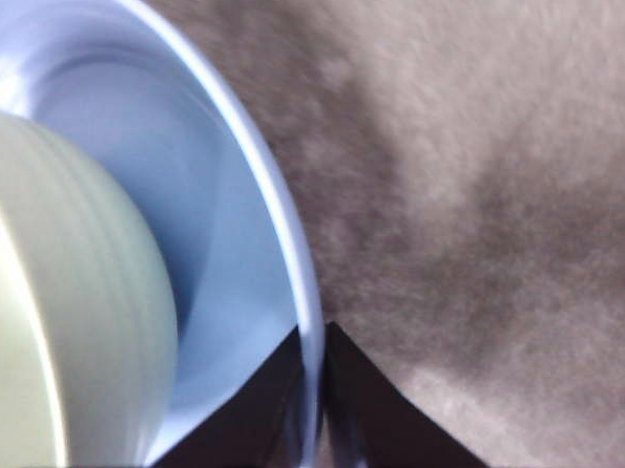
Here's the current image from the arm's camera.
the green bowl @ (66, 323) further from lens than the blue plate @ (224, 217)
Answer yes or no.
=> no
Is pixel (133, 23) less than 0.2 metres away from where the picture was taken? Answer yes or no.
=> yes
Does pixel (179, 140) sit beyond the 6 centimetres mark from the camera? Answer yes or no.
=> yes
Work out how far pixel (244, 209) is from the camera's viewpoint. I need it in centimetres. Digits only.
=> 13.4
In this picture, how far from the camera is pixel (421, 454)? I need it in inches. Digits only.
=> 2.7
